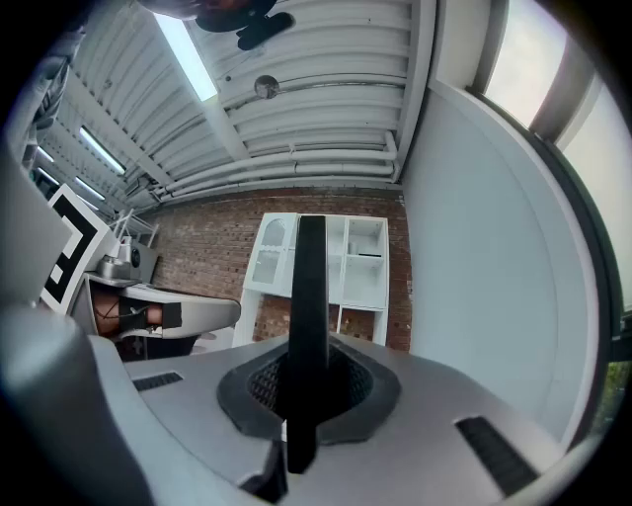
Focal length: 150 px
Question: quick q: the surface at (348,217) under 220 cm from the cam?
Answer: Yes.

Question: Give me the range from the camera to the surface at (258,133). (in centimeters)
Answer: Around 141.6 cm.

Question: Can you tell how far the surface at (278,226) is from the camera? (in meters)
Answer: It's 1.152 m away.

